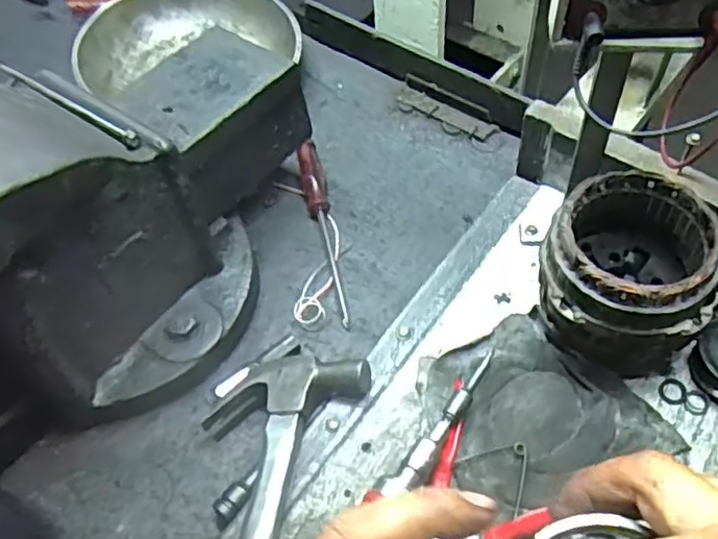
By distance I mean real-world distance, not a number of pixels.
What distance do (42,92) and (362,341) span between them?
1.080 ft

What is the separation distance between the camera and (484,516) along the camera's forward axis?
221 millimetres

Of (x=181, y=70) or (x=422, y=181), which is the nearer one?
(x=181, y=70)

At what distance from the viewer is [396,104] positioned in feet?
2.643

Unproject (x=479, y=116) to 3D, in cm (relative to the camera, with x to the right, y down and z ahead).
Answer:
(13.8, -17.3, 76.0)

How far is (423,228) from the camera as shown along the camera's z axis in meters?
0.704

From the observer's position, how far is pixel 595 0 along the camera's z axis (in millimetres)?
403

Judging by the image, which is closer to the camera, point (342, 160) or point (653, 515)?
point (653, 515)

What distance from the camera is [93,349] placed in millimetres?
547

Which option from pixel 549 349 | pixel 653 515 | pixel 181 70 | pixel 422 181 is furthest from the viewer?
pixel 422 181

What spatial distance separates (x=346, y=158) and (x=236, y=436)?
13.29 inches

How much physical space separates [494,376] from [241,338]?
0.234 meters

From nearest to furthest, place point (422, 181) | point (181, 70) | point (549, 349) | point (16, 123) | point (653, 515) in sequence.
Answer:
1. point (653, 515)
2. point (16, 123)
3. point (549, 349)
4. point (181, 70)
5. point (422, 181)

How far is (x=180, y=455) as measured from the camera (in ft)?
1.885

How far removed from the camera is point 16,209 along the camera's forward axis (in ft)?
1.373

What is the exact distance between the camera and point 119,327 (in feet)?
1.848

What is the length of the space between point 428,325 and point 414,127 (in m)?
0.288

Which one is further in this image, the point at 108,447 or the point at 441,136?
the point at 441,136

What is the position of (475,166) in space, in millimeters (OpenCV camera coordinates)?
(132, -116, 755)

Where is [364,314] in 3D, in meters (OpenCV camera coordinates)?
(0.006, 0.042, 0.646)

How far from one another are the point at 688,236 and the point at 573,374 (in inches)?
5.59

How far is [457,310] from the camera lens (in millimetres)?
603

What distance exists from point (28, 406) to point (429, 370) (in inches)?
12.58
